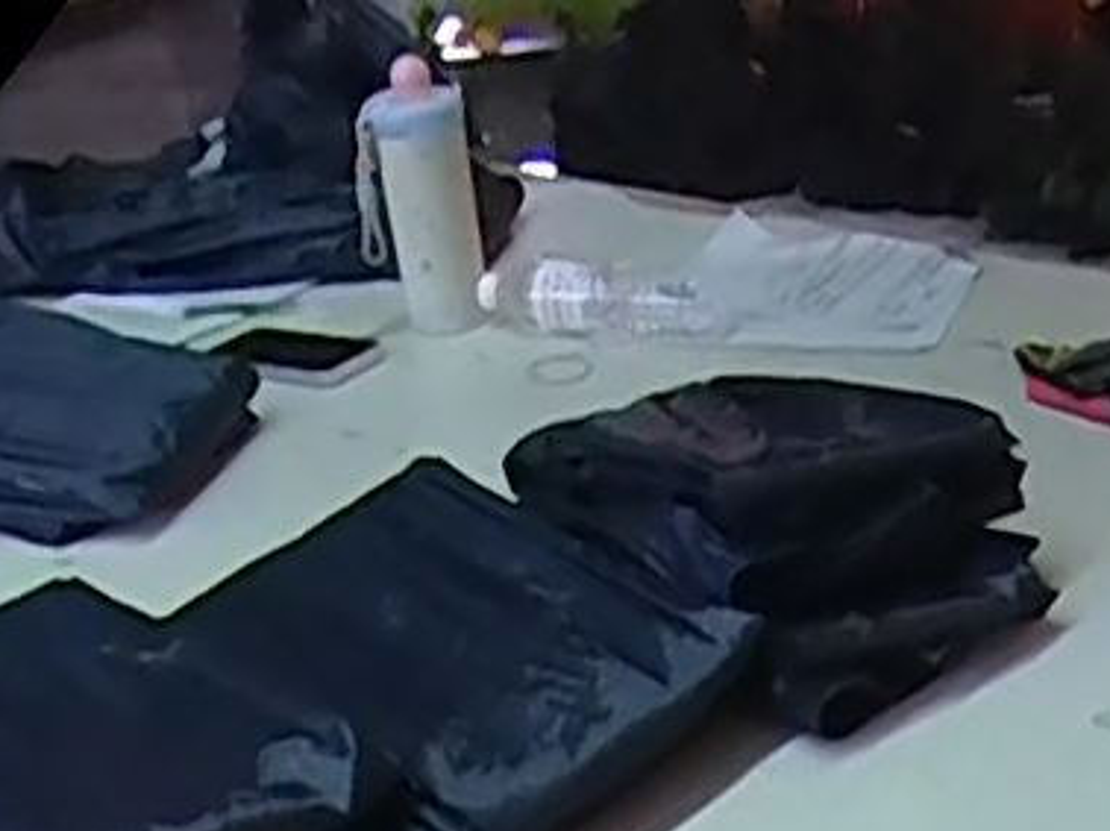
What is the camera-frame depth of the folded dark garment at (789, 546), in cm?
97.0
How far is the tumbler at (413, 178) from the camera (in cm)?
143.4
